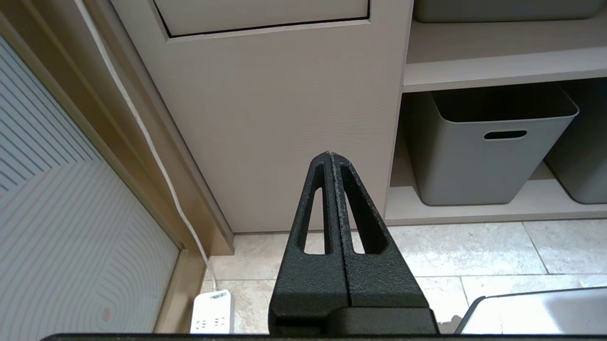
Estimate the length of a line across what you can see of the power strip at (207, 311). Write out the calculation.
Real size: about 10.0 cm
Edges: (192, 311), (234, 311)
Apparent size = 234 - 192 = 42 px
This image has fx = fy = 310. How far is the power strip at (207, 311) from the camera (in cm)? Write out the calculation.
Depth = focal length * real size / apparent size = 310 * 10.0 / 42 = 73.8 cm
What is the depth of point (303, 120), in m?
0.565
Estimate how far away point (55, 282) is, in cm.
41.8
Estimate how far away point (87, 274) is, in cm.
47.2
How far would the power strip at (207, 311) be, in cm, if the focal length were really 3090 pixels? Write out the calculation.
Depth = focal length * real size / apparent size = 3090 * 10.0 / 42 = 735.7 cm
